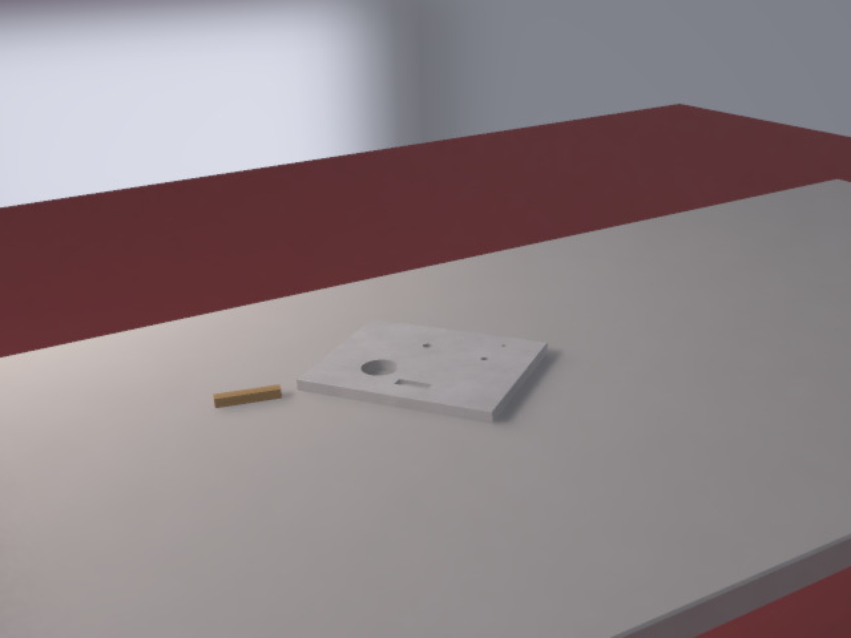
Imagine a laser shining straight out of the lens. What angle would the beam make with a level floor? ~22 deg.
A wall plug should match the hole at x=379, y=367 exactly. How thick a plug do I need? ~0.038 m.
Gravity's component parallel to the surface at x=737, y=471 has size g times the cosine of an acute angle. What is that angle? ~90 deg.
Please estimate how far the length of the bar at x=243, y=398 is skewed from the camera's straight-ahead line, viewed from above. ~74 deg.
